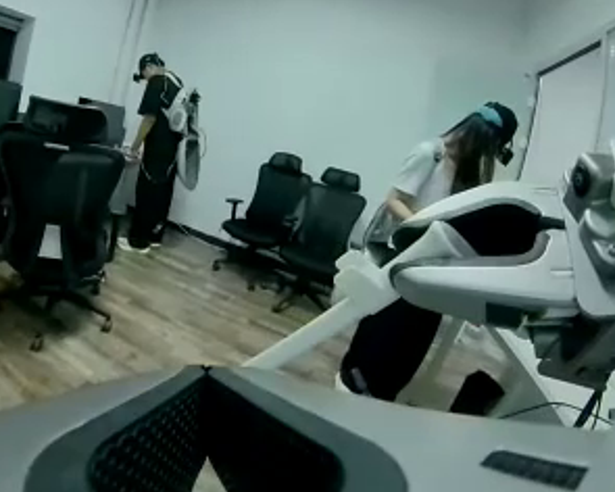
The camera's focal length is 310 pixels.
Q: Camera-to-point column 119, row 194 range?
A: 3.20 m.
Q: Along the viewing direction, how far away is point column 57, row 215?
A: 1.01 m.
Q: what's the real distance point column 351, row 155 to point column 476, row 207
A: 2.86 m.
